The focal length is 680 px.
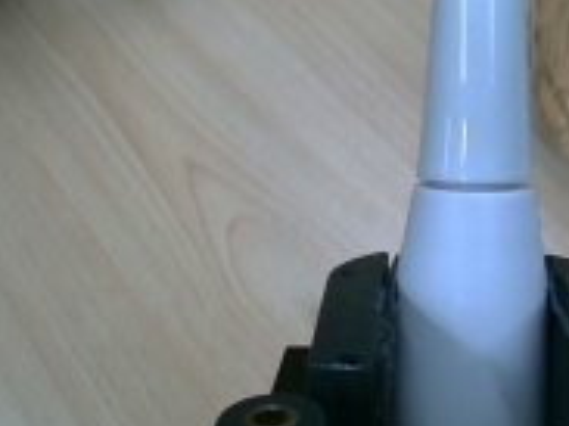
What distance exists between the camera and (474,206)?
3.39 inches

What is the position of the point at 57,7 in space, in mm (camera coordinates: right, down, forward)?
(-87, -81, 295)

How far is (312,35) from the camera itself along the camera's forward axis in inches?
10.02

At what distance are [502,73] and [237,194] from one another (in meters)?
0.151

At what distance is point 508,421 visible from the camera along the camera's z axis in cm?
8.5

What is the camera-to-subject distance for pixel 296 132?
237 mm

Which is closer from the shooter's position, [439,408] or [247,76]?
[439,408]

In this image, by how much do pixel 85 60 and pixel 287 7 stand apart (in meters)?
0.079

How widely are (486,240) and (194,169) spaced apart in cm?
16.6

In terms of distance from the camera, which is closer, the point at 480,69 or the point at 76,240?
the point at 480,69

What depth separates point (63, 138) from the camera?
0.860 feet

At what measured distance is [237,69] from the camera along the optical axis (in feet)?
0.841

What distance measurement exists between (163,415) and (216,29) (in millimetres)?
144

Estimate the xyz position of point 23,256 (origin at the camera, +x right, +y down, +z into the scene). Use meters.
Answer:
(-0.085, 0.015, 0.243)

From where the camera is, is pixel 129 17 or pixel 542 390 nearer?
pixel 542 390

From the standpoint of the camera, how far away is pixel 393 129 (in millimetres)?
227

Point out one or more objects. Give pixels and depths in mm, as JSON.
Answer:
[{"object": "fat white toothbrush", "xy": [471, 362], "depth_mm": 85}]

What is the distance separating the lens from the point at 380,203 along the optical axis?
21.6cm
